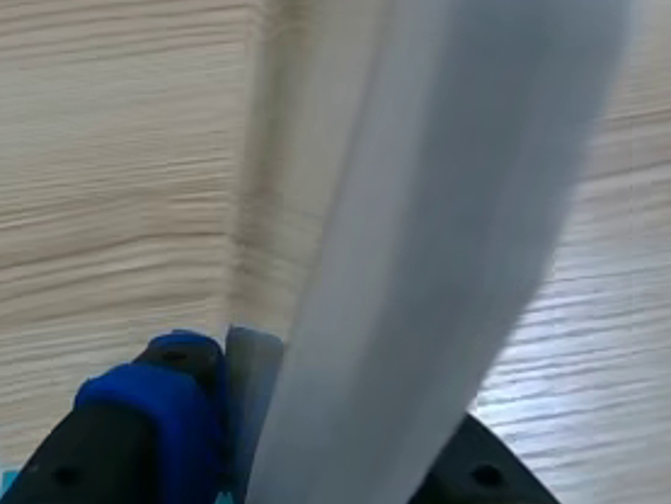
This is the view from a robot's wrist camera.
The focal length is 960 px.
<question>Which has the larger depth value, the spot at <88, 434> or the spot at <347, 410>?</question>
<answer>spot at <88, 434></answer>
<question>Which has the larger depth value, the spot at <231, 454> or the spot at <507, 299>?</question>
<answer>spot at <231, 454></answer>
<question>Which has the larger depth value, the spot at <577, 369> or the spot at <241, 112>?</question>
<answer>spot at <241, 112></answer>
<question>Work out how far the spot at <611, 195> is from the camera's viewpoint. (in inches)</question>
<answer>9.5</answer>
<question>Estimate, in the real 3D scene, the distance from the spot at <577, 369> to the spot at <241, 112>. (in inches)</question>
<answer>4.2</answer>
